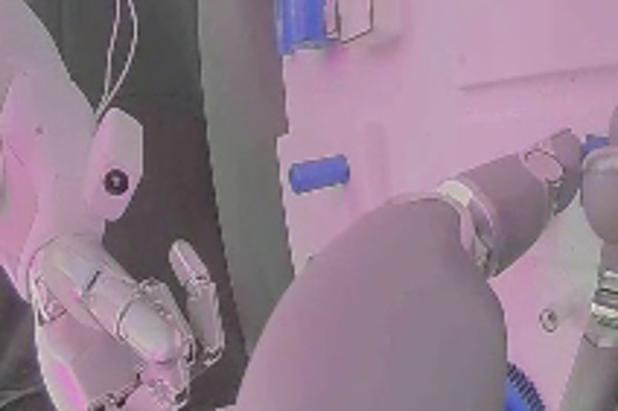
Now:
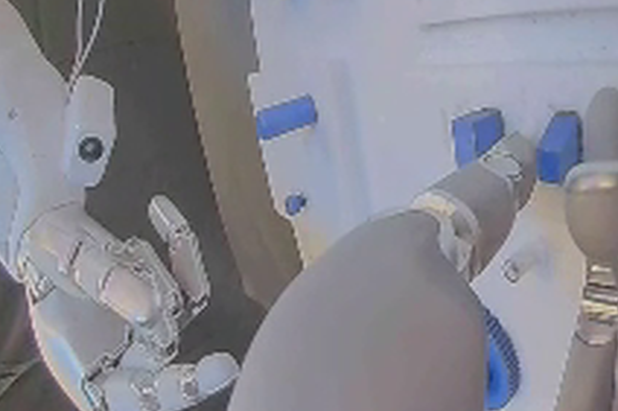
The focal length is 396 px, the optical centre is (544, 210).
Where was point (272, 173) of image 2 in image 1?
[293, 234]
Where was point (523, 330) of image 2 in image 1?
[554, 387]
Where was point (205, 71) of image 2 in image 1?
[229, 134]
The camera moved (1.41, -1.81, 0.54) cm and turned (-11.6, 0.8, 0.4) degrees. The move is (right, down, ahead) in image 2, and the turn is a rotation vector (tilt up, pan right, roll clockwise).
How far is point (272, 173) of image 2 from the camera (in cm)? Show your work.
Same point in image 1: (293, 234)
Lens distortion: too large to triangulate
Estimated depth ≈ 30.0 cm
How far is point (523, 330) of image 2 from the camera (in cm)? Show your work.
Same point in image 1: (554, 387)
Lens distortion: too large to triangulate
Estimated depth ≈ 20.2 cm
